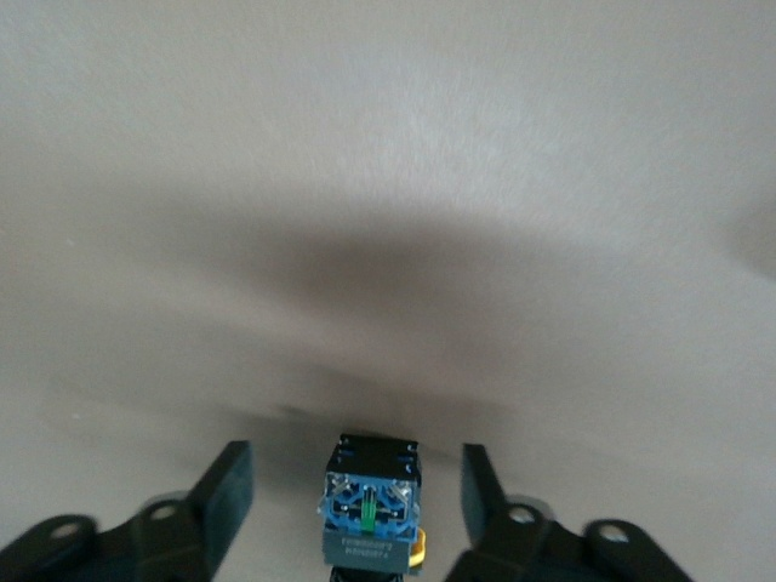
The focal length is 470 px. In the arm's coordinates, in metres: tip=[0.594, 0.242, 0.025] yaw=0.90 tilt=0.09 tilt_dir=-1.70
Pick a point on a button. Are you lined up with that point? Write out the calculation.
Button: pixel (370, 514)
Spot straight below the gripper: (368, 431)
Error right in the picture ≈ 0.003 m
Error up in the picture ≈ -0.022 m
Picture right, in the arm's axes = (cos(yaw), sin(yaw)) = (cos(0.90), sin(0.90)) = (0.622, 0.783)
Picture up, in the arm's axes = (-sin(yaw), cos(yaw)) = (-0.783, 0.622)
Move = error right × picture right + error up × picture up = 0.003 × (0.622, 0.783) + (-0.022) × (-0.783, 0.622) = (0.019, -0.011) m
New position = tip + move = (0.594, 0.242) + (0.019, -0.011) = (0.613, 0.231) m
Distance to move = √(0.019² + (-0.011)²) = 0.022 m
Lined up (within 0.02 m)? 0.022 ≥ 0.02, so no
